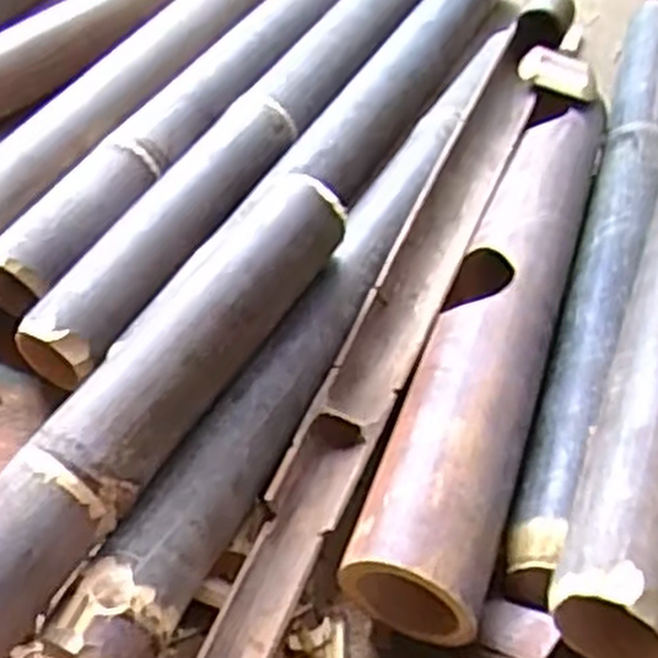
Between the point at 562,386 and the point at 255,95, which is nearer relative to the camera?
the point at 562,386

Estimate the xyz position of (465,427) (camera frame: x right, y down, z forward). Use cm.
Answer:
(7.7, 5.6, 49.1)

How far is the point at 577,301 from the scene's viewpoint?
1.981 ft

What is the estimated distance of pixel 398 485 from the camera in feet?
1.578

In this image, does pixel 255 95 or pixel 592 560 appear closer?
pixel 592 560

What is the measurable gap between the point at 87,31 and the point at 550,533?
1.813 feet

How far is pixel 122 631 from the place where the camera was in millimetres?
430

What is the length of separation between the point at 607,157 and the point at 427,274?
21.8 centimetres

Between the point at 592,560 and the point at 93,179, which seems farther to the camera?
the point at 93,179

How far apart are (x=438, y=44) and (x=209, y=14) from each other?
216 millimetres

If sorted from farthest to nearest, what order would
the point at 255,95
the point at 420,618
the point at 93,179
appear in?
the point at 255,95, the point at 93,179, the point at 420,618

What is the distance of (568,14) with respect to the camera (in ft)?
2.461

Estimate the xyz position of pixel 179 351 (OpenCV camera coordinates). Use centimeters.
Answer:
(-8.3, 1.3, 48.6)

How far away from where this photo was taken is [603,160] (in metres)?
0.723

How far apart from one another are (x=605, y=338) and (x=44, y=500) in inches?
14.01

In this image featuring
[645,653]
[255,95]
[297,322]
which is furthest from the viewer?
[255,95]

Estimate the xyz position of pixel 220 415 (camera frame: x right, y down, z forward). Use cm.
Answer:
(-6.4, 5.1, 51.0)

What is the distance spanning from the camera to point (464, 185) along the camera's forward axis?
26.11 inches

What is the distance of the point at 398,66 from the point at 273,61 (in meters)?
0.113

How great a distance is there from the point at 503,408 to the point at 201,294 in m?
0.194

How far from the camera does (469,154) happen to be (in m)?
0.678

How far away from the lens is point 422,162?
0.662 meters

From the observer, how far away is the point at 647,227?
2.048 ft
